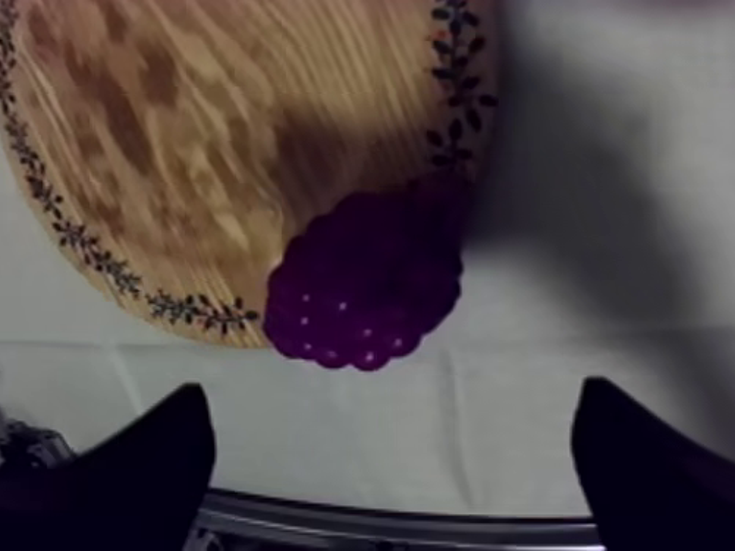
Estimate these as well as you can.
[request] How far from the camera would you say the point at x=412, y=160 is? Reply in plain English.
[reply] From the lens, the point at x=412, y=160 is about 23.1 cm away.
[request] how far away is the point at x=672, y=263 from the point at x=531, y=49
Reply in plain English.
[reply] Taking depth into account, the point at x=531, y=49 and the point at x=672, y=263 are 10.8 cm apart.
[request] Which one is less deep in the scene, the point at x=531, y=49 or the point at x=528, y=243? Reply in plain English.
[reply] When the point at x=531, y=49 and the point at x=528, y=243 are compared by distance to the camera, the closer is the point at x=531, y=49.
[request] Depth reading at the point at x=672, y=263? Reply in plain English.
[reply] From the lens, the point at x=672, y=263 is about 21.9 cm away.
[request] Estimate the camera's range to the point at x=163, y=239. Reply in plain English.
[reply] In this image, the depth of the point at x=163, y=239 is roughly 30.0 cm.
[request] Find the distance between the point at x=219, y=358 and the camera. Reply in plain English.
[reply] From the viewpoint of this photo, the point at x=219, y=358 is 32.7 cm away.
